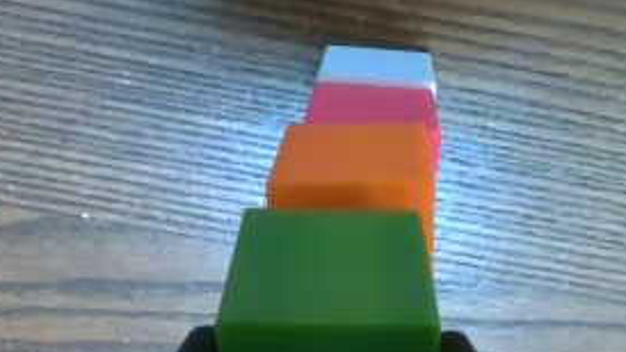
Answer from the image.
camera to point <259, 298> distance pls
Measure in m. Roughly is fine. approx. 0.09 m
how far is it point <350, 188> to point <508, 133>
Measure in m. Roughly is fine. approx. 0.09 m
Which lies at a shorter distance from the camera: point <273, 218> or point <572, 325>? point <273, 218>
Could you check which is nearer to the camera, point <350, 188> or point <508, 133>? point <350, 188>
